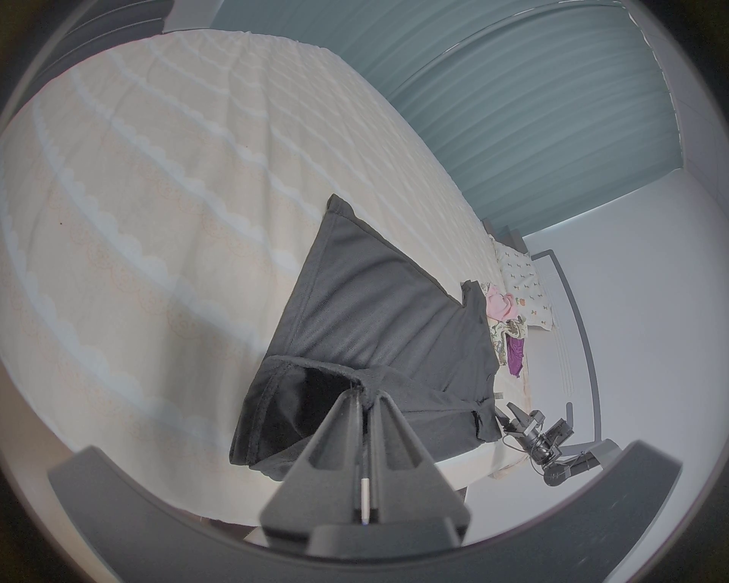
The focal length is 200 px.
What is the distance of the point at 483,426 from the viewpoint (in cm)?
34.0

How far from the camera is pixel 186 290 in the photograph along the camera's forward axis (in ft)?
0.366

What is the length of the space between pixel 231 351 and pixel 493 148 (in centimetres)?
182.2

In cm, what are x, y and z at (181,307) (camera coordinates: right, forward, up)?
(-12.6, 10.6, -1.1)

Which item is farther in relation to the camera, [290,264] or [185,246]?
[290,264]

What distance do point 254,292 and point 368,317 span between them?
0.121 m

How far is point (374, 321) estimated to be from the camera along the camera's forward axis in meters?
0.225

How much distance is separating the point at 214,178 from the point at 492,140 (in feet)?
5.682

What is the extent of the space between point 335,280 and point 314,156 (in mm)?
195

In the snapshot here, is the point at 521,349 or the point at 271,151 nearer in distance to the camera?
the point at 271,151

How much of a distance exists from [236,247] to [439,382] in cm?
32.4

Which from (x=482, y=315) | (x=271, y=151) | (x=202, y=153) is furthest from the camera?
(x=482, y=315)

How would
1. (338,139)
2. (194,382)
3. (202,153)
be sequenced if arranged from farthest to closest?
(338,139) → (202,153) → (194,382)

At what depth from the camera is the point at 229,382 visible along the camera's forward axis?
0.378 ft

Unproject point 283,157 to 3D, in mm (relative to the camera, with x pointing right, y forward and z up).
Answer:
(-101, 209, 169)

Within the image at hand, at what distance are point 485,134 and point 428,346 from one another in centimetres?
162.7

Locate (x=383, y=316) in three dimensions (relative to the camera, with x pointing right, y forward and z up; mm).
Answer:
(24, 236, -30)

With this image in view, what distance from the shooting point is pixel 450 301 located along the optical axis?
0.388 m

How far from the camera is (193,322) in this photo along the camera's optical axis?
110mm

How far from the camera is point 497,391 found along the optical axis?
0.522 meters

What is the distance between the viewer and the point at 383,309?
0.240 meters

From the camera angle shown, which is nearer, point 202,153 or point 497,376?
point 202,153

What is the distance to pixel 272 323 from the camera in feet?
0.498
